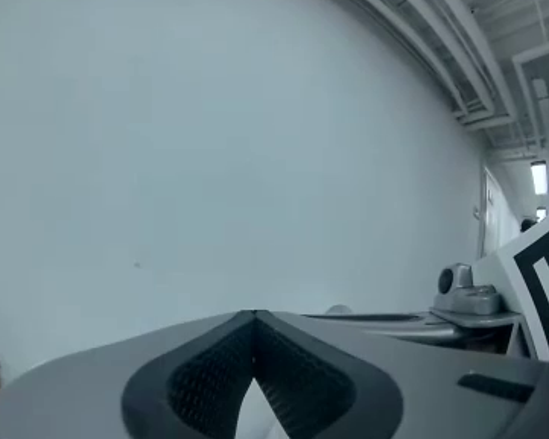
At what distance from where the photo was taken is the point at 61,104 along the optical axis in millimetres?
426

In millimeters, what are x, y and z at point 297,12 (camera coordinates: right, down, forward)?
(127, -944, 819)

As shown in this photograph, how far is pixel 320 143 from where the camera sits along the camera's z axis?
86.5cm

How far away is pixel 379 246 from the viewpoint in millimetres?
1055

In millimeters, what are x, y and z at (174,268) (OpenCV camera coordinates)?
(-278, 141, 605)

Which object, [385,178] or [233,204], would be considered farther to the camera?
[385,178]

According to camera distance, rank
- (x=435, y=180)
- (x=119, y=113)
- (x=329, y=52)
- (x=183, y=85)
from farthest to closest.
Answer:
(x=435, y=180)
(x=329, y=52)
(x=183, y=85)
(x=119, y=113)

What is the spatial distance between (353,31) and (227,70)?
34.87 inches

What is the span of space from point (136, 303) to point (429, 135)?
184.2 centimetres

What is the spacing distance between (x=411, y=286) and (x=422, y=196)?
53.0 cm

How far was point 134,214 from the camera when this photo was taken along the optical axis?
54.9 cm

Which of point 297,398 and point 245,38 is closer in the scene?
point 297,398

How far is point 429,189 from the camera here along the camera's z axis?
1.339 meters

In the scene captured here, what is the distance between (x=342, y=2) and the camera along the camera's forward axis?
3.243 feet

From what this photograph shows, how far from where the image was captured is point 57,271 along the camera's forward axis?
0.445 metres

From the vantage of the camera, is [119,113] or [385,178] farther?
[385,178]

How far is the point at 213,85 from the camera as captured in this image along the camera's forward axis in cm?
64.6

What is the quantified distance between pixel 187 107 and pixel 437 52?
67.83 inches

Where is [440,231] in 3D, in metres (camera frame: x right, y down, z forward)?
(1.137, 0.102, 1.423)

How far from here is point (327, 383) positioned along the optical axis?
6.9 centimetres

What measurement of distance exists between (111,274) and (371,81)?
140.8cm

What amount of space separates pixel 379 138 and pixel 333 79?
373 millimetres

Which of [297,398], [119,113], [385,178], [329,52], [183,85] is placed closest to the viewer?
[297,398]
